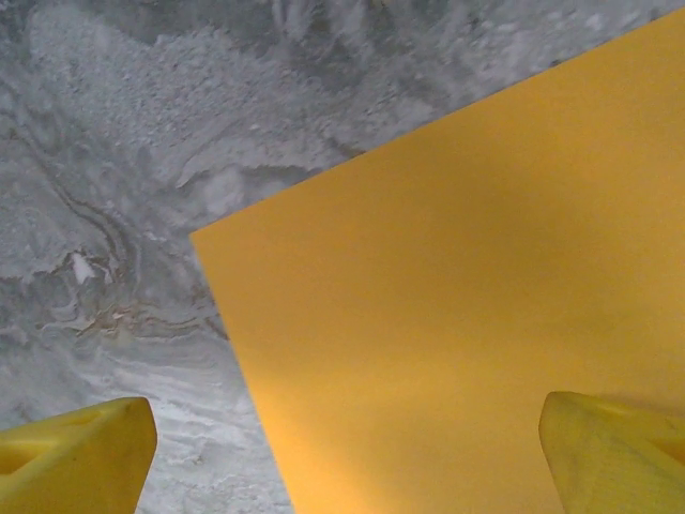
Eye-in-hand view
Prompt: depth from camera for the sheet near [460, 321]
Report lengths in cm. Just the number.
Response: 12.5

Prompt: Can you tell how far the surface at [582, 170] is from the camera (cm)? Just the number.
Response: 9.9

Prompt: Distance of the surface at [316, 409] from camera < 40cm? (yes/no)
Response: yes

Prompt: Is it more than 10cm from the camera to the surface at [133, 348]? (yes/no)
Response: yes

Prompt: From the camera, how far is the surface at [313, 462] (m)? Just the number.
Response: 0.176

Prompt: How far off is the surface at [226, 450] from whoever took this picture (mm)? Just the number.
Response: 208

